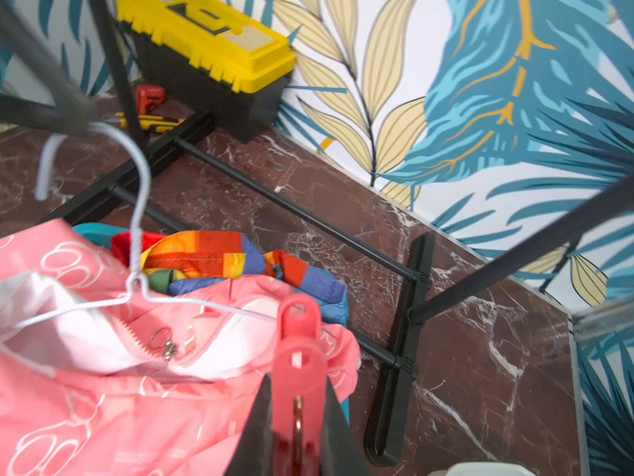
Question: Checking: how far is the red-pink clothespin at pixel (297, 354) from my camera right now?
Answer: Depth: 70 millimetres.

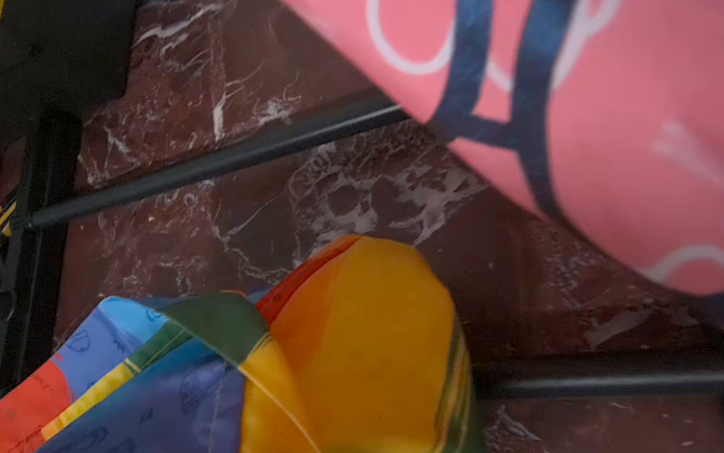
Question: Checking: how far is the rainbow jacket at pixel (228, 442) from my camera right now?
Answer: Depth: 131 millimetres.

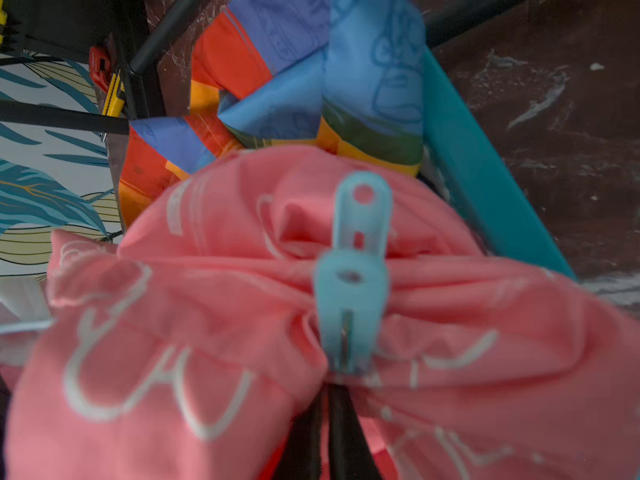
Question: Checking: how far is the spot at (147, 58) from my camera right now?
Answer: Depth: 371 millimetres.

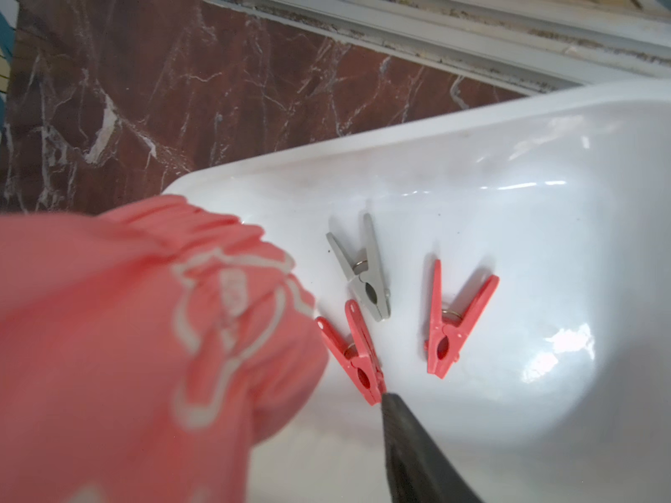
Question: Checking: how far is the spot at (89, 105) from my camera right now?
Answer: Depth: 252 millimetres.

